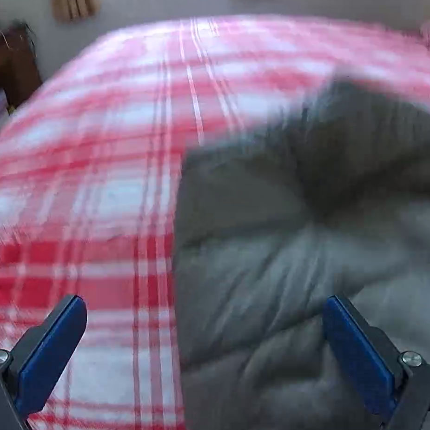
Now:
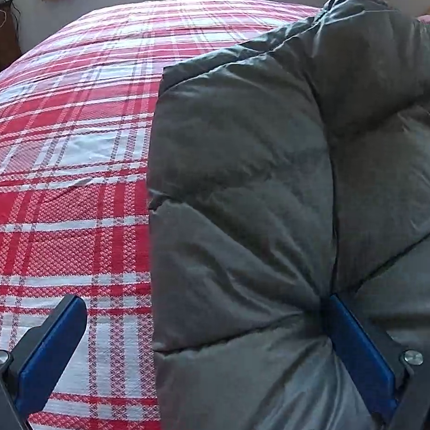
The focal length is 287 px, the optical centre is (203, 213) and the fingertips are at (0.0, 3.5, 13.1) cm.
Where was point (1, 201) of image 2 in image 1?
[47, 247]
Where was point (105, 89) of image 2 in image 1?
[129, 130]
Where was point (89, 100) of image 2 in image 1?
[115, 143]
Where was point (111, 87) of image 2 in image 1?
[135, 128]
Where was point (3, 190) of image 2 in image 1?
[47, 238]
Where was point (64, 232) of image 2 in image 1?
[106, 275]
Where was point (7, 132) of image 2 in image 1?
[42, 178]
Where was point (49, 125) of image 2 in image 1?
[81, 171]
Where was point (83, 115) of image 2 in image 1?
[112, 160]
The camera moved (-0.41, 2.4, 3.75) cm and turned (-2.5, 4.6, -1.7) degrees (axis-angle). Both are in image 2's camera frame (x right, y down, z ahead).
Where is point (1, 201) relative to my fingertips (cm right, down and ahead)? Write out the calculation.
Match in image 1: (47, 247)
Lens distortion: too large to triangulate
Depth by eye ≈ 17.8 cm
Right of the camera ≈ -15.4 cm
Down from the camera ≈ -1.0 cm
Offset = (right, down, depth) - fingertips = (-15.4, -1.0, 17.8) - (0.0, 3.5, 13.1) = (-15.4, -4.5, 4.7) cm
Is that point where the fingertips would close? no
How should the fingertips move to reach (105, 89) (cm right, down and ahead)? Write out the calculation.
Match in image 1: (129, 130)
Lens distortion: too large to triangulate
Depth by eye ≈ 29.1 cm
Right of the camera ≈ -11.2 cm
Down from the camera ≈ -14.2 cm
Offset = (right, down, depth) - fingertips = (-11.2, -14.2, 29.1) - (0.0, 3.5, 13.1) = (-11.2, -17.7, 16.0) cm
Is that point where the fingertips would close? no
